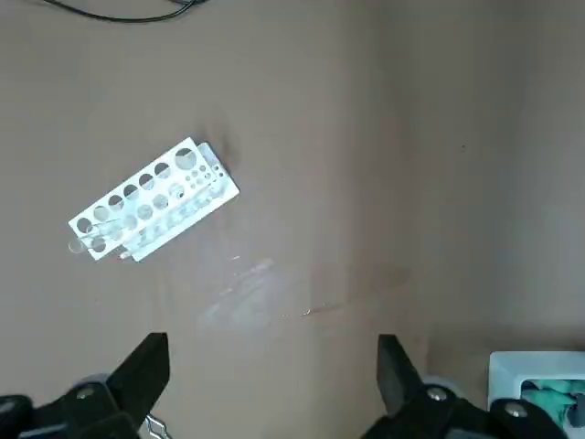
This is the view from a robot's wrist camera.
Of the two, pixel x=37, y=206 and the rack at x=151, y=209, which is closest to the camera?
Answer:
rack at x=151, y=209
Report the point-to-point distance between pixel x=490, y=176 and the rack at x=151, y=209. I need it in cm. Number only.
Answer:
53.7
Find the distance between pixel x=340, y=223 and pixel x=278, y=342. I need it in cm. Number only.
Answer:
24.1
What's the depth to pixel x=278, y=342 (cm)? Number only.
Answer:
63.6
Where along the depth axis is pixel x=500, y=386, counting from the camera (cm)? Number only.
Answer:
59.8
